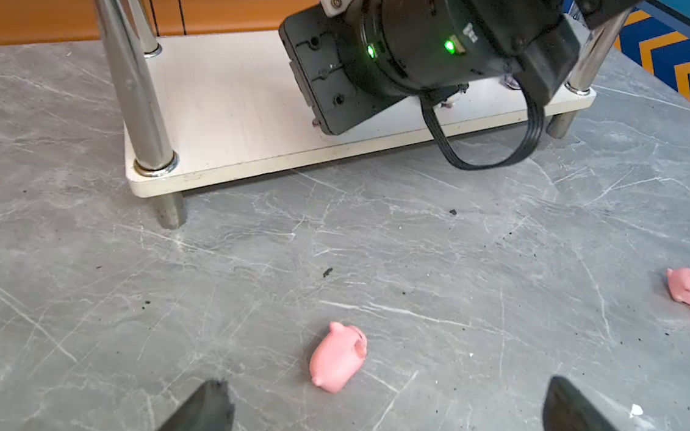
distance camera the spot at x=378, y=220 398 millimeters
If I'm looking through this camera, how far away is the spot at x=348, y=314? 339 millimeters
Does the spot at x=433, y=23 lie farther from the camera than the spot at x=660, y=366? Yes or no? no
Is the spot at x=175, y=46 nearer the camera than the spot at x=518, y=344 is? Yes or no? no
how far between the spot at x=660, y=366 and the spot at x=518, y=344 120 millimeters
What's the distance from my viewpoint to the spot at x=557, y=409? 88 millimeters
